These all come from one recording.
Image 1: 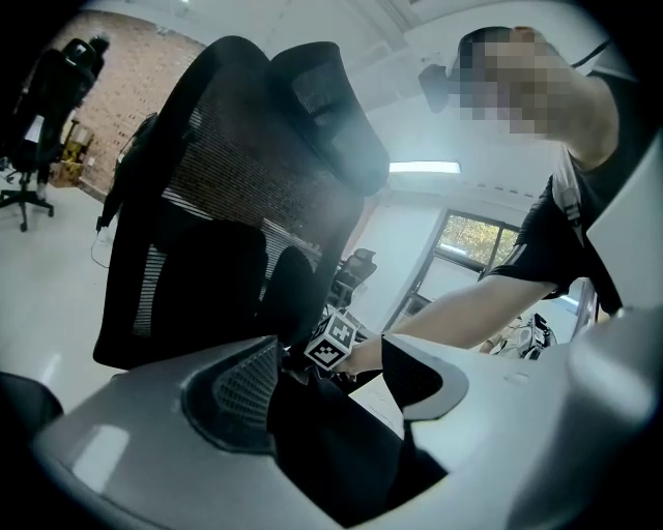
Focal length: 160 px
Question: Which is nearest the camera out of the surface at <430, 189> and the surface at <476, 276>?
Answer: surface at <476, 276>

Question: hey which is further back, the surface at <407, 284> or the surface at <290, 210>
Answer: surface at <407, 284>

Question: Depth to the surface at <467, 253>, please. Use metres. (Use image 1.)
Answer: 2.02

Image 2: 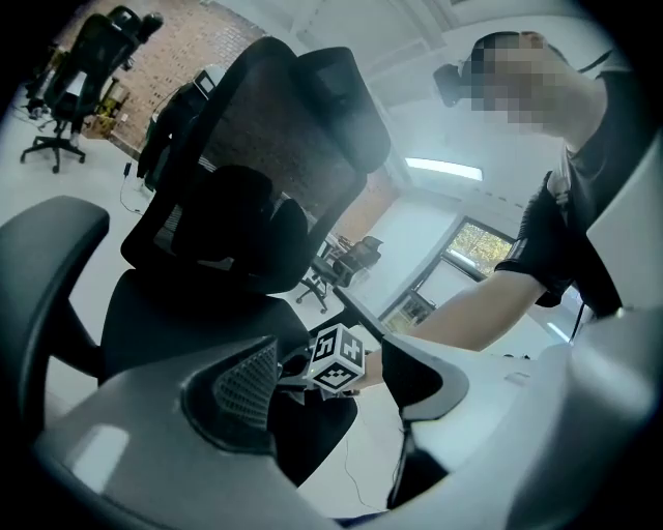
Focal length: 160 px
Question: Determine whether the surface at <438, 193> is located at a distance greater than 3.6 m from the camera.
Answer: no

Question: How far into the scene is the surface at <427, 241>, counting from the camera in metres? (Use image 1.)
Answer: 2.27

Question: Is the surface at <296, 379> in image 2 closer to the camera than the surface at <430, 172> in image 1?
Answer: yes

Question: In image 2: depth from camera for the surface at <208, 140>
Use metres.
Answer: 0.18

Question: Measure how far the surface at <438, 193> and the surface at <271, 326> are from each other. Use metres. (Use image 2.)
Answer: 3.40

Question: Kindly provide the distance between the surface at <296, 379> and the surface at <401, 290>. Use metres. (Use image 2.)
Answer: 2.48

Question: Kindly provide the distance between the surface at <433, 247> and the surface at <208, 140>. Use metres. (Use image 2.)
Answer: 2.74

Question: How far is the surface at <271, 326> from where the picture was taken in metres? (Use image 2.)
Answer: 0.41

